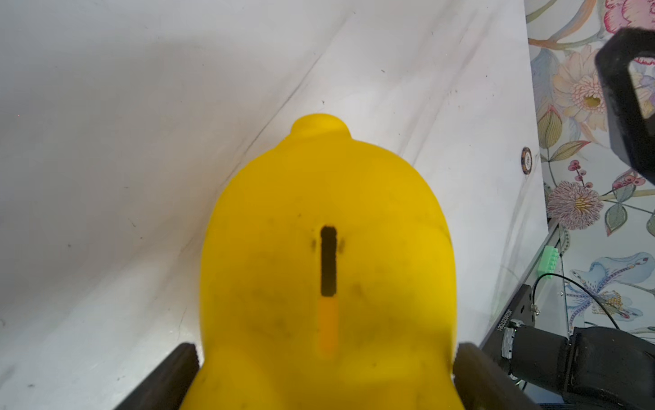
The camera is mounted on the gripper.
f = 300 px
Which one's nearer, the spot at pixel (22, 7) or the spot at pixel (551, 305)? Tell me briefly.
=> The spot at pixel (22, 7), by the look of it.
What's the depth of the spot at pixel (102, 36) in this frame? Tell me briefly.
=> 12.6 cm.
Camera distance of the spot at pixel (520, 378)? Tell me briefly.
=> Around 37.4 cm.
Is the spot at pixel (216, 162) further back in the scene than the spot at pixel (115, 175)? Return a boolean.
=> true
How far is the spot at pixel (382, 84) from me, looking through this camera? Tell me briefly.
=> It's about 24.5 cm away.
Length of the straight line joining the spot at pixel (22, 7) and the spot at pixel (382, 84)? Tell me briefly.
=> Best guess: 21.1 cm.
